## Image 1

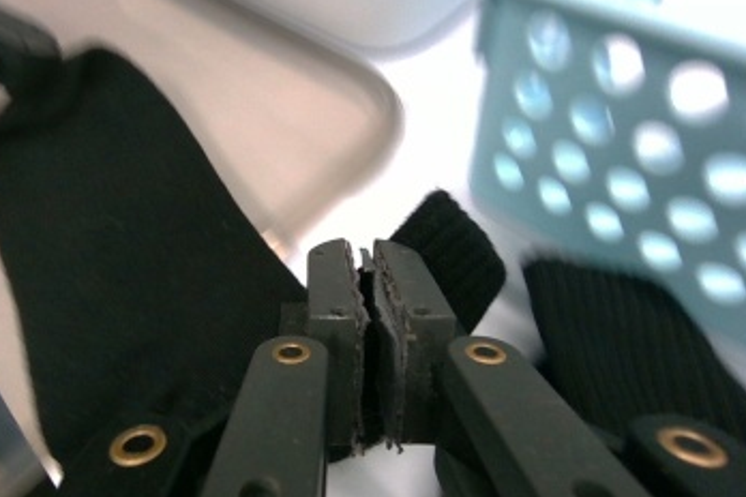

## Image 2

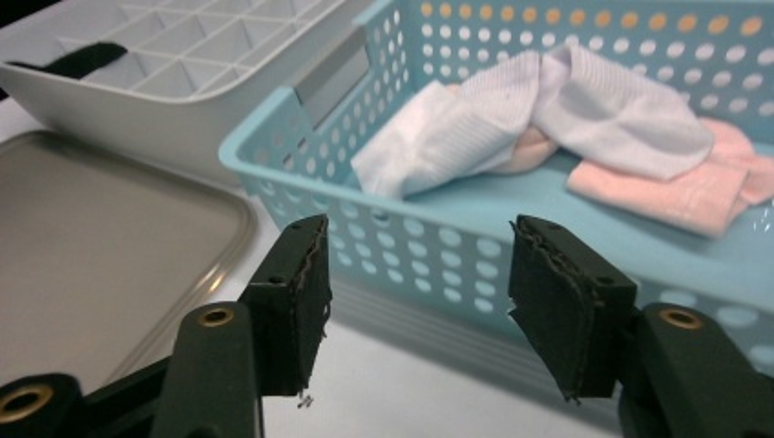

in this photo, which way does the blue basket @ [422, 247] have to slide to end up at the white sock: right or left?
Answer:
Right.
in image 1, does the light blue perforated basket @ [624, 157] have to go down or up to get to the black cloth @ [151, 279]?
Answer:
Down.
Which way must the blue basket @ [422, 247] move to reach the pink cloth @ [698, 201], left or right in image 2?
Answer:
Right.
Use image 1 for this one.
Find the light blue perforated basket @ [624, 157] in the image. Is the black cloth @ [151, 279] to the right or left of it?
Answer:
Left.
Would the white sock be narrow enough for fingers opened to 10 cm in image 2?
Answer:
Yes.
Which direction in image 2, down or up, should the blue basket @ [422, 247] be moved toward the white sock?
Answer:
Up.
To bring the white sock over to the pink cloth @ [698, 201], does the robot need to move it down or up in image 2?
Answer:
Down.
